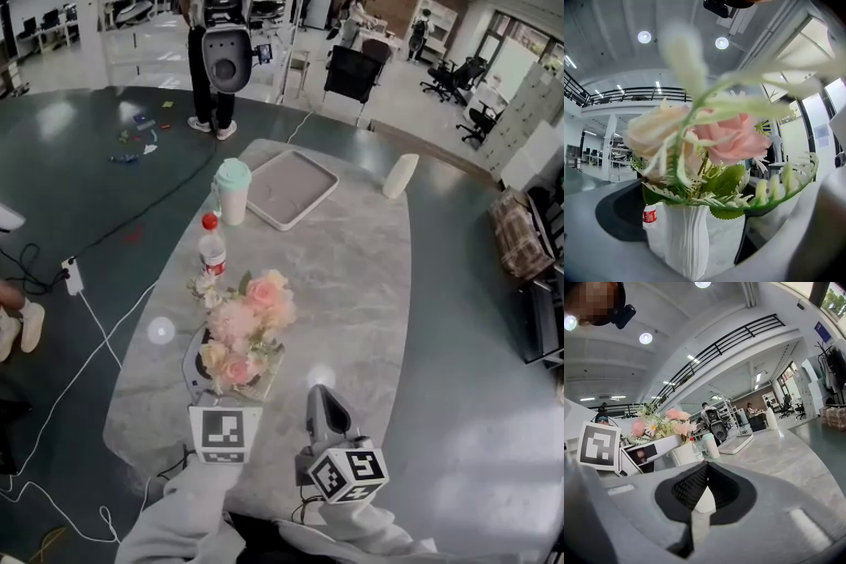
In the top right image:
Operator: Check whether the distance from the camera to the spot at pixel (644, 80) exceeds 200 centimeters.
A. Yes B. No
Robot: A.
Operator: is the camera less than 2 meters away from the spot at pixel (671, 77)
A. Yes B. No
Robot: B.
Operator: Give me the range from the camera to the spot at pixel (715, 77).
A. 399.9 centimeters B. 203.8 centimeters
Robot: A.
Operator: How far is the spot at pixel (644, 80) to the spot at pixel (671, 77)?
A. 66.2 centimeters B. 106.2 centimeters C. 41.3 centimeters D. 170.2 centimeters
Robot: D.
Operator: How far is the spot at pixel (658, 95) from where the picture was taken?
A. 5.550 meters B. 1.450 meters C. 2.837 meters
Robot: C.
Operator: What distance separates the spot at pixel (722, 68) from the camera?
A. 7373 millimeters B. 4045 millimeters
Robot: B.
